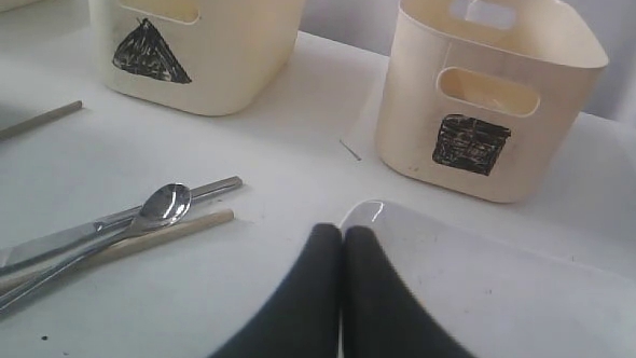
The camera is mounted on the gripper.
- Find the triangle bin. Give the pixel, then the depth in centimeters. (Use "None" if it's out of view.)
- x=195, y=17, 47.6 cm
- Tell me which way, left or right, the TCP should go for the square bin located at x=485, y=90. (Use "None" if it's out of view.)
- right
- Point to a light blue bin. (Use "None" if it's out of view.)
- None
